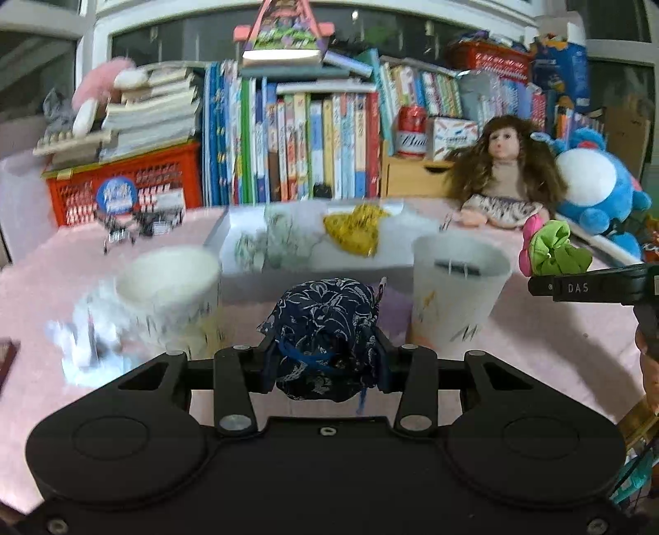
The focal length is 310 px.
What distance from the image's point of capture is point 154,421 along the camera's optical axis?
0.053 m

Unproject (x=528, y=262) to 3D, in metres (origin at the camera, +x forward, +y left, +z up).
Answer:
(0.255, -0.195, -0.003)

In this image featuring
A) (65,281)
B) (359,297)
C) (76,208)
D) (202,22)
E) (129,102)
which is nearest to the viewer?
(359,297)

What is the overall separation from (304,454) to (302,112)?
61.6 centimetres

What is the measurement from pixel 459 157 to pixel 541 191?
0.649 feet

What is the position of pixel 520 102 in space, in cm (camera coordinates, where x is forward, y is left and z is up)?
(60.7, -50.1, 40.8)

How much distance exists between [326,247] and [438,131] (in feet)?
1.328

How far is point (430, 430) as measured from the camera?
5.6 centimetres

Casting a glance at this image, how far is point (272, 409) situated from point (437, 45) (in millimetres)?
1012

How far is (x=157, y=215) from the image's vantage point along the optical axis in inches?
19.46

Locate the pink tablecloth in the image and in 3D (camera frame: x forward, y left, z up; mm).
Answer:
(556, 350), at (223, -217, -86)

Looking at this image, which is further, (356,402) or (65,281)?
(65,281)

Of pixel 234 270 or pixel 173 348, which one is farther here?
pixel 234 270

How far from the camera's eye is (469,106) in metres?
0.613

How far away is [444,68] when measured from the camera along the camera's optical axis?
0.587m

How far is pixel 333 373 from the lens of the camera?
0.125 meters

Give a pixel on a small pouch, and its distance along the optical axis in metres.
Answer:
(325, 338), 0.131 metres

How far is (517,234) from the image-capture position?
0.466 meters

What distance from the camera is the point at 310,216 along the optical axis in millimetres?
397
